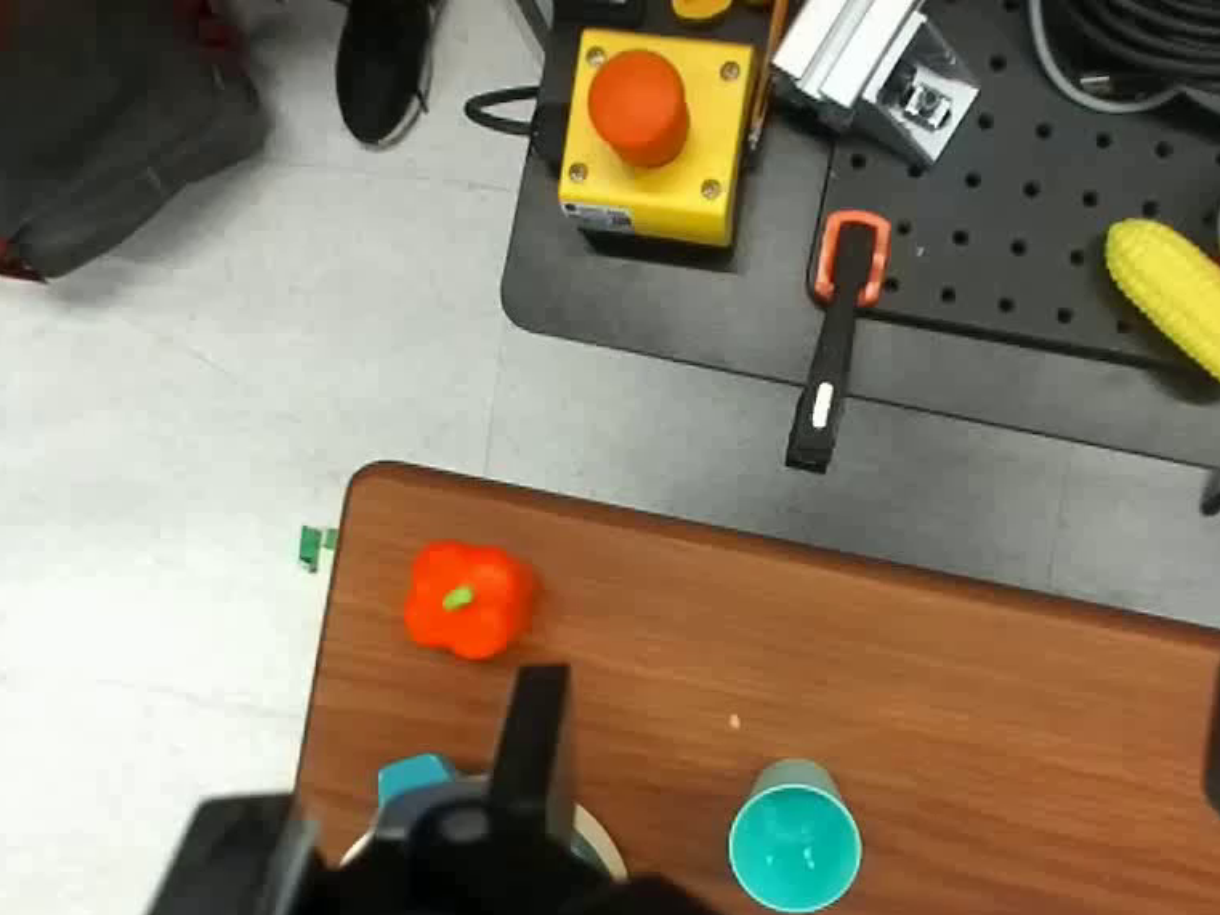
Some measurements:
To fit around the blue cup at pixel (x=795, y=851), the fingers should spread 5cm.
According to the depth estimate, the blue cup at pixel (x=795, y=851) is 45cm from the camera.
